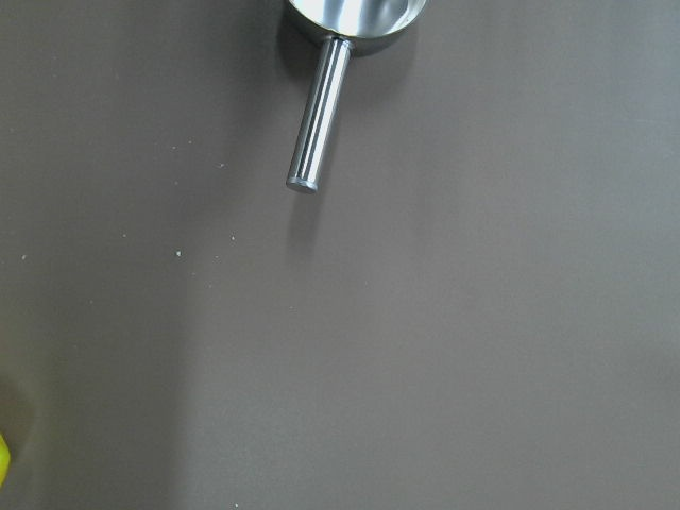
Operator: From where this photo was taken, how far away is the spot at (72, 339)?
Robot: It's 0.322 meters away.
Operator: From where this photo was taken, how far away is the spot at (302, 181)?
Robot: It's 0.283 meters away.
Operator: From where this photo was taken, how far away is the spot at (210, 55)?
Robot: It's 0.330 meters away.
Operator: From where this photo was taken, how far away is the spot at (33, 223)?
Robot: It's 0.319 meters away.
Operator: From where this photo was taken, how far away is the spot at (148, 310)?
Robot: It's 0.328 meters away.
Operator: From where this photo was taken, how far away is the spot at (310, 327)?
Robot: It's 0.340 meters away.
